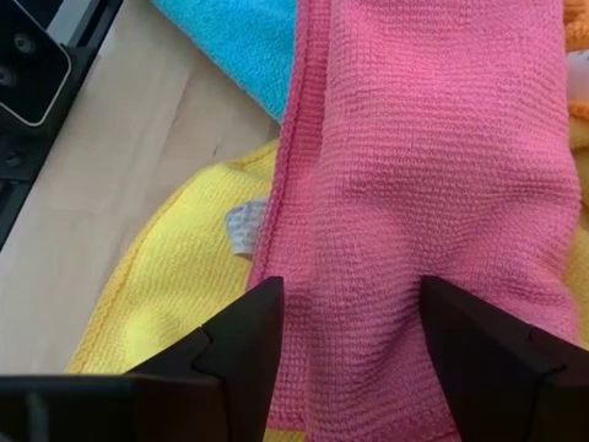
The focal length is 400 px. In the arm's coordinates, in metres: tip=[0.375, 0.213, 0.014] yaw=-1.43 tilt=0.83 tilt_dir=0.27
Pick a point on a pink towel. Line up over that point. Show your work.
Pink towel: at (426, 183)
Where the gripper would land: (358, 291)
Gap right in the image: about 0.019 m
Gap up in the image: about 0.021 m
Image right, in the arm's axes = (cos(yaw), sin(yaw)) = (cos(-1.43), sin(-1.43)) = (0.140, -0.990)
Image up, in the arm's axes = (-sin(yaw), cos(yaw)) = (0.990, 0.140)
Move = gap right * image right + gap up * image up = 0.019 * (0.140, -0.990) + 0.021 * (0.990, 0.140) = (0.023, -0.016) m
Target = tip + move = (0.375, 0.213) + (0.023, -0.016) = (0.398, 0.197) m
Distance to move = sqrt(0.023^2 + (-0.016)^2) = 0.028 m
Already lined up (within 0.02 m)? 0.028 >= 0.02, so no
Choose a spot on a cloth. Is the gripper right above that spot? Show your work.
Cloth: at (241, 30)
Where the gripper would land: (358, 291)
Gap right in the image: about -0.042 m
Gap up in the image: about 0.108 m
Image right, in the arm's axes = (cos(yaw), sin(yaw)) = (cos(-1.43), sin(-1.43)) = (0.140, -0.990)
Image up, in the arm's axes = (-sin(yaw), cos(yaw)) = (0.990, 0.140)
Move = gap right * image right + gap up * image up = -0.042 * (0.140, -0.990) + 0.108 * (0.990, 0.140) = (0.101, 0.057) m
Target = tip + move = (0.375, 0.213) + (0.101, 0.057) = (0.476, 0.270) m
Distance to move = sqrt(0.101^2 + 0.057^2) = 0.116 m
Lined up (within 0.02 m)? 0.116 >= 0.02, so no
